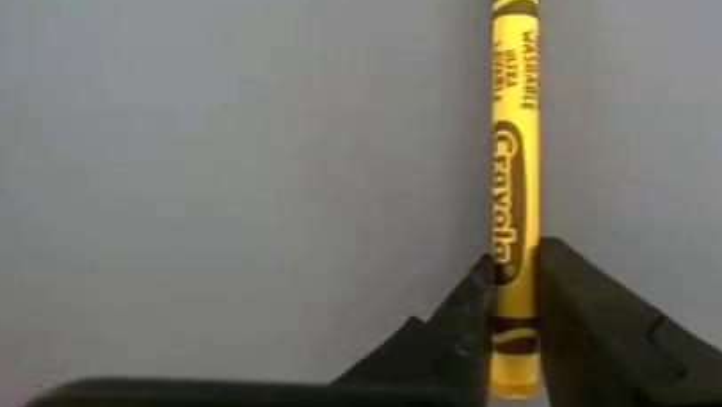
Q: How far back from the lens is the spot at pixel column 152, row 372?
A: Around 108 millimeters.
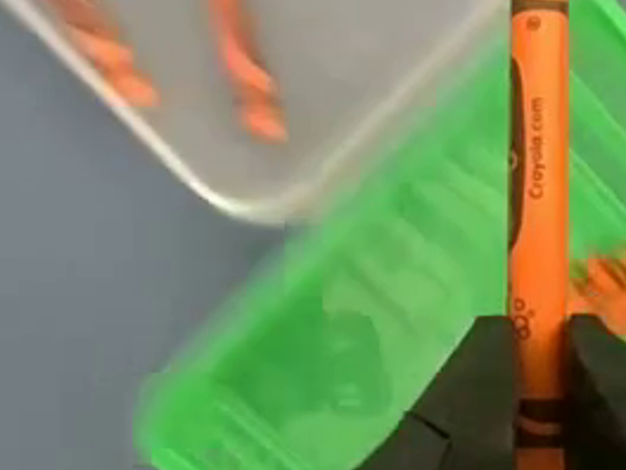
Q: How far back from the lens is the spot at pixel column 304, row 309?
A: Around 227 millimeters.
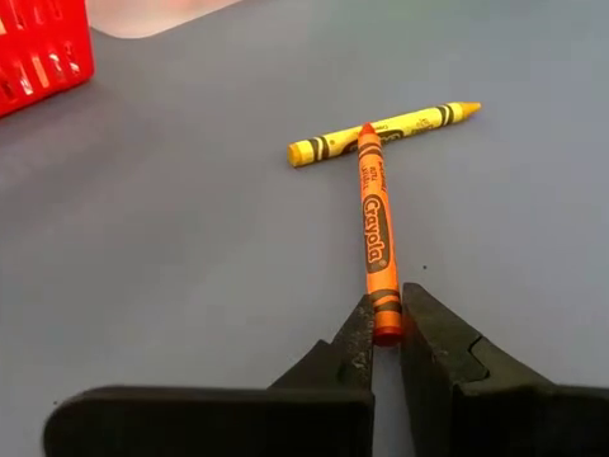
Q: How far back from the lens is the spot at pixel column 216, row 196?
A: Around 148 millimeters.
